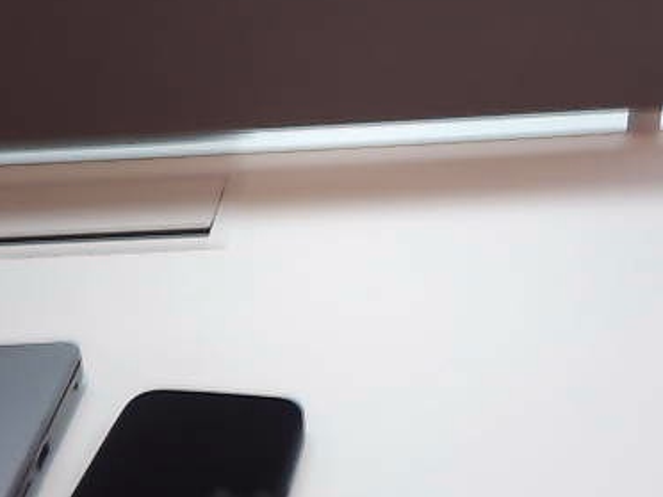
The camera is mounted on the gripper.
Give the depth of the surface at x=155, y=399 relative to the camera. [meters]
0.363 m
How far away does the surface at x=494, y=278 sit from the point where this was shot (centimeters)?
45.4 cm
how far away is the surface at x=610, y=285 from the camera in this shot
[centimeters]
44.2 cm
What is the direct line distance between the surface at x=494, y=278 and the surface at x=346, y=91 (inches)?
8.5 in
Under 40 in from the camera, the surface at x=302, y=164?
yes
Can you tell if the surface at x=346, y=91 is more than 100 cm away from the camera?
no
